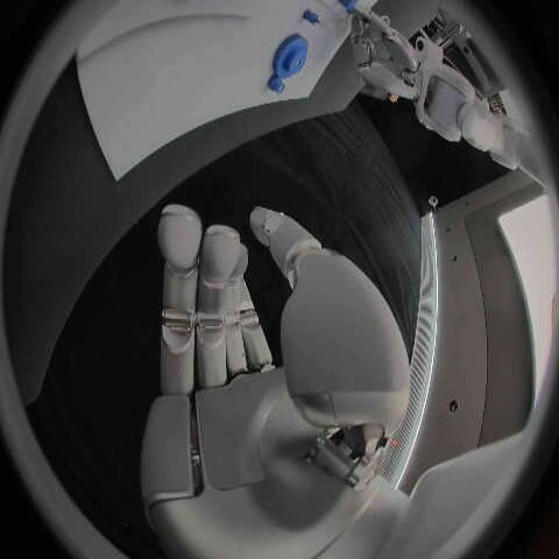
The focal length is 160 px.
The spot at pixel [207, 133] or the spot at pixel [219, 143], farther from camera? The spot at pixel [219, 143]
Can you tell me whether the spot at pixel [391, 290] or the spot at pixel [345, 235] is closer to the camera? The spot at pixel [345, 235]
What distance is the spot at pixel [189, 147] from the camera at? Around 16.4 centimeters
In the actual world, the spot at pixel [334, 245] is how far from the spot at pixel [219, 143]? Around 80.9 centimeters
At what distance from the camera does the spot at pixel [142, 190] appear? Around 14.6 centimeters
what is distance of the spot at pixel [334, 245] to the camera Around 88.3 centimeters
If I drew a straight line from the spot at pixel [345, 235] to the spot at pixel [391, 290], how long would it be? Around 67.9 centimeters
